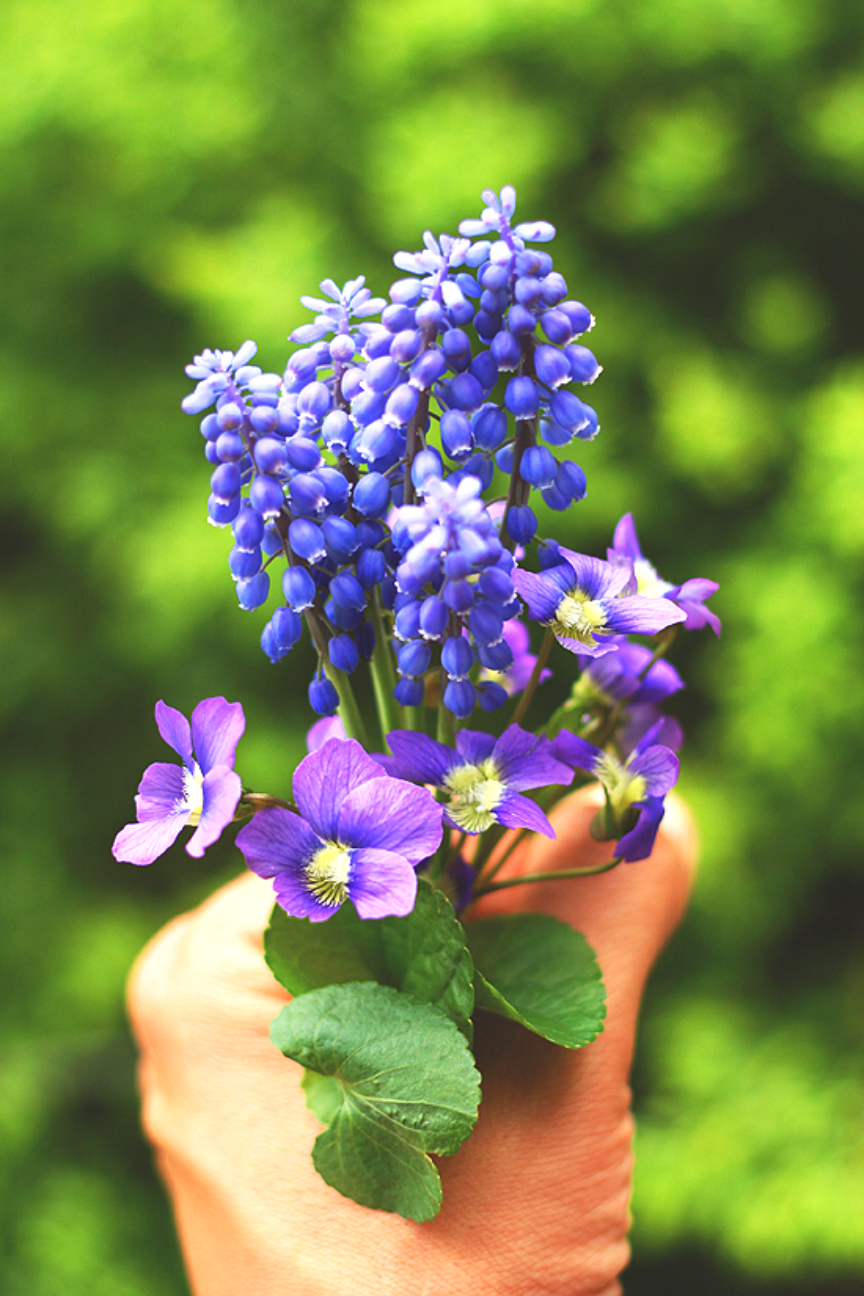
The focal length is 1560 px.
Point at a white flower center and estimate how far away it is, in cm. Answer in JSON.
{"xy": [475, 795], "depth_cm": 24.0}
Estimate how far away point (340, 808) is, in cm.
23.1
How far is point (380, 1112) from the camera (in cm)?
23.3
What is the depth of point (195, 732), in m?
0.236
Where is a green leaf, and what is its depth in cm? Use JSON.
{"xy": [380, 1092], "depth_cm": 23.3}
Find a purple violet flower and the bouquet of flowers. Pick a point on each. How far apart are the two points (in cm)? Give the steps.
Purple violet flower: at (344, 838), depth ≈ 23.1 cm
Bouquet of flowers: at (420, 682), depth ≈ 24.6 cm
Gap across the image ≈ 2.5 cm
Depth gap = 24.6 − 23.1 = 1.5 cm
Straight-line distance = √(gap across the image² + depth gap²) = √(2.5² + 1.5²) = 2.9 cm
